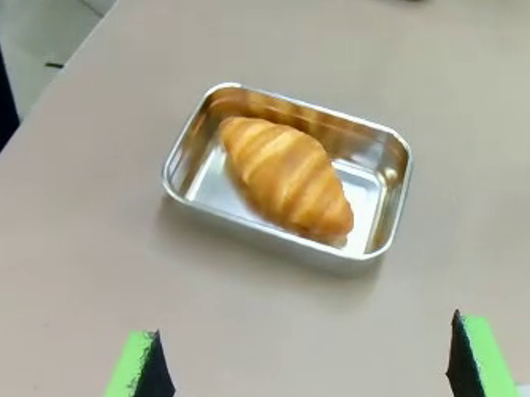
### How wide is the croissant at (284, 172) where the fingers would close on it?
A: 3.6 centimetres B: 7.5 centimetres
B

### Kindly provide the distance between the croissant at (284, 172) and the container at (372, 161).
A: 9.1 centimetres B: 5.5 centimetres
A

### From this vantage point, how far off is the container at (372, 161)?
A: 51.2 centimetres B: 101.4 centimetres C: 36.3 centimetres D: 72.0 centimetres
A

### Let me know the depth of the croissant at (284, 172).
A: 66.4 centimetres B: 46.5 centimetres
B

### Longest visible extent of the croissant at (284, 172)?
A: 6.9 centimetres B: 21.3 centimetres C: 3.9 centimetres D: 12.1 centimetres
D

